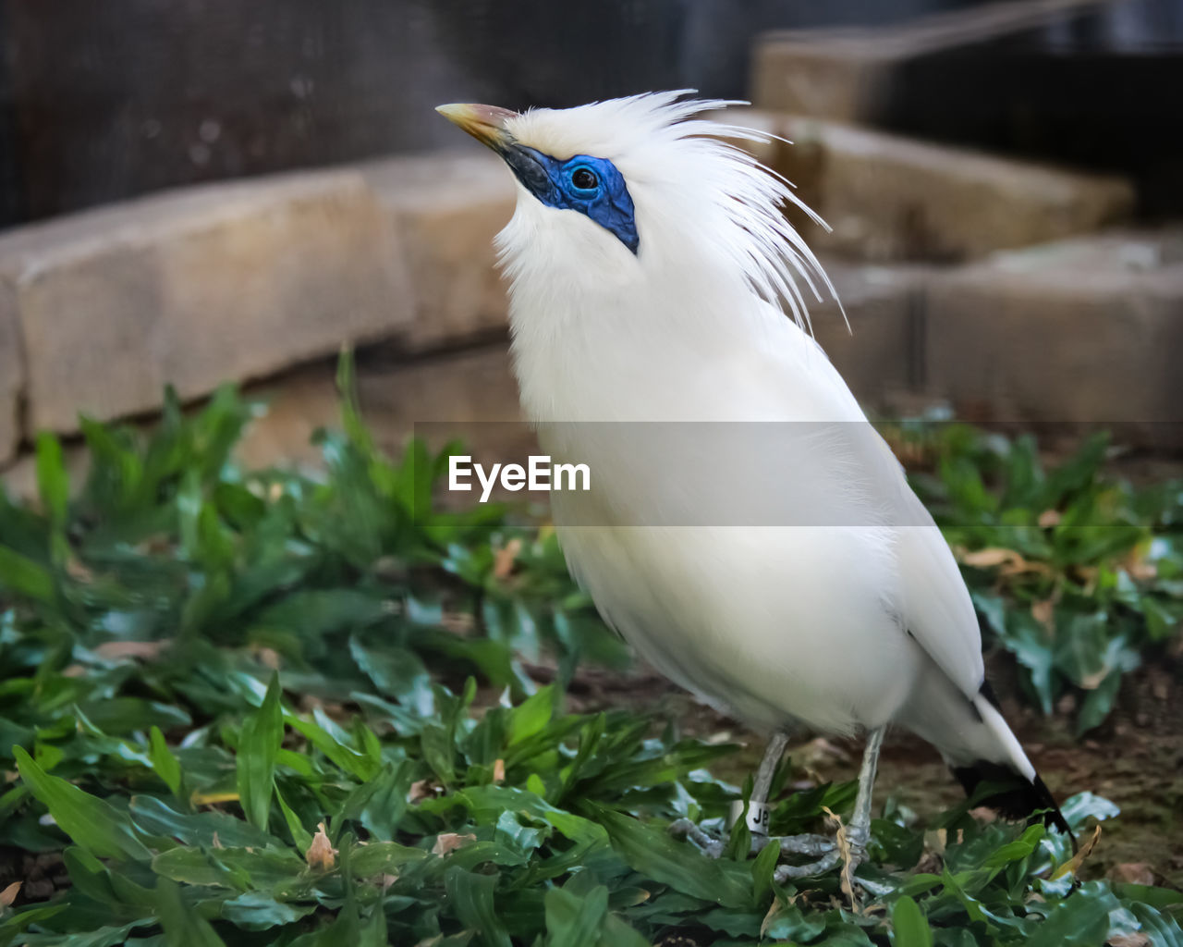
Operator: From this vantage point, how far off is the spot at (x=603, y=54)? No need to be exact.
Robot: 18 in
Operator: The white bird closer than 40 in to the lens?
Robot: Yes
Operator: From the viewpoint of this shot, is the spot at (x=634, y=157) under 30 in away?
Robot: Yes
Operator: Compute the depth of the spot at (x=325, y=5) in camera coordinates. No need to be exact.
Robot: 21 in
